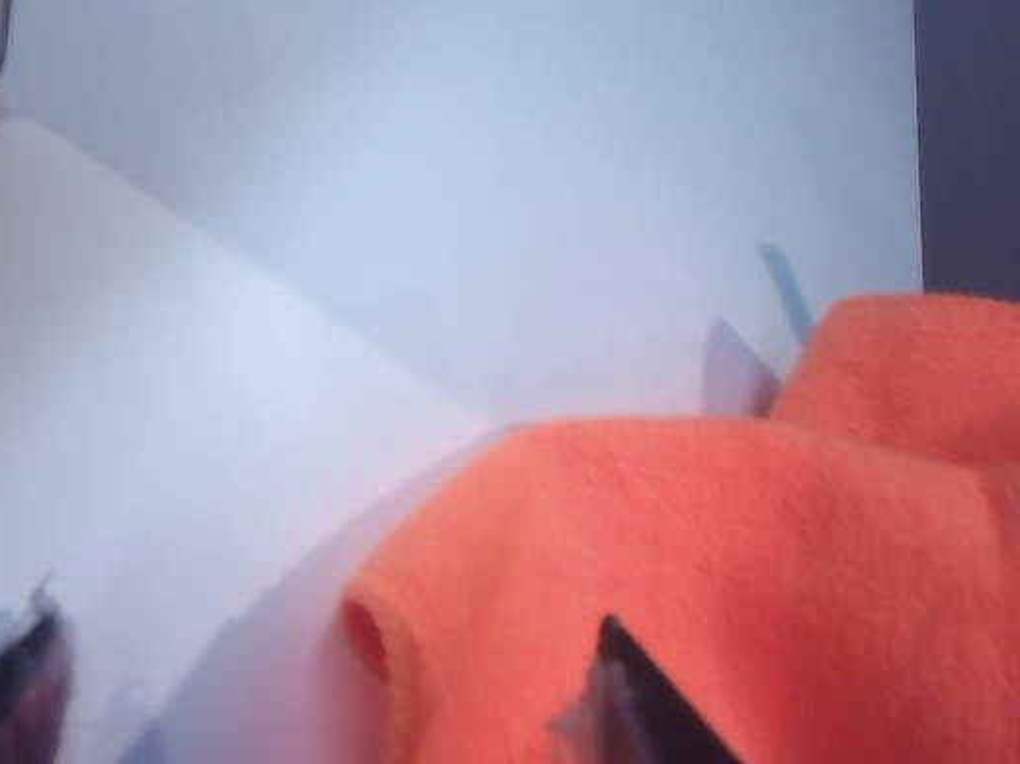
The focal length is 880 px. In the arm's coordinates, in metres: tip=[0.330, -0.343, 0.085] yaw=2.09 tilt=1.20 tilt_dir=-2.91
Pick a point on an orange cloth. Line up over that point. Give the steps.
Orange cloth: pixel (813, 559)
Spot straight below the gripper: (147, 710)
Offset right in the picture ≈ 0.113 m
Offset up in the picture ≈ 0.034 m
Picture right, in the arm's axes = (cos(yaw), sin(yaw)) = (cos(2.09), sin(2.09)) = (-0.496, 0.868)
Picture up, in the arm's axes = (-sin(yaw), cos(yaw)) = (-0.868, -0.496)
Move = offset right × picture right + offset up × picture up = 0.113 × (-0.496, 0.868) + 0.034 × (-0.868, -0.496) = (-0.086, 0.081) m
Target = tip + move = (0.330, -0.343) + (-0.086, 0.081) = (0.244, -0.262) m
Length of the move = √((-0.086)² + 0.081²) = 0.118 m
Lined up to begin with (within 0.02 m)? 0.118 ≥ 0.02, so no
